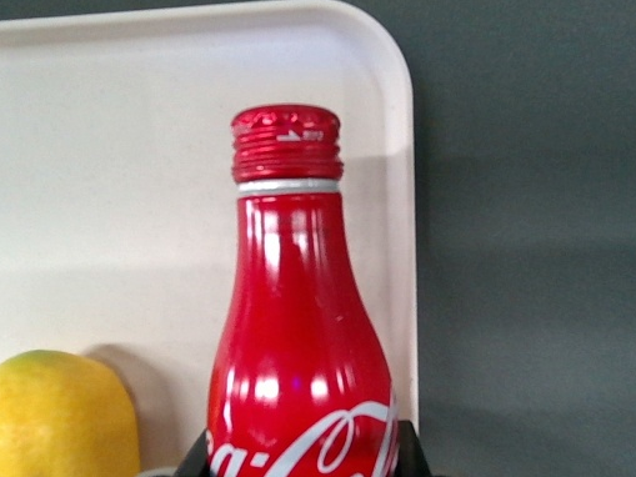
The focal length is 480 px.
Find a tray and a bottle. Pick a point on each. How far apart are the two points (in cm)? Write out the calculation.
Tray: pixel (84, 207), depth ≈ 18.7 cm
Bottle: pixel (300, 401), depth ≈ 10.5 cm
Offset across the image ≈ 10.6 cm
Depth offset = 18.7 - 10.5 = 8.2 cm
Straight-line distance = sqrt(offset across the image^2 + depth offset^2) = sqrt(10.6^2 + 8.2^2) = 13.4 cm
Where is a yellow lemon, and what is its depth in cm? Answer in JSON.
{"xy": [48, 423], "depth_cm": 14.8}
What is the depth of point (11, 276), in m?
0.19
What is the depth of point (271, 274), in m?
0.11
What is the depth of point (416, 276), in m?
0.18
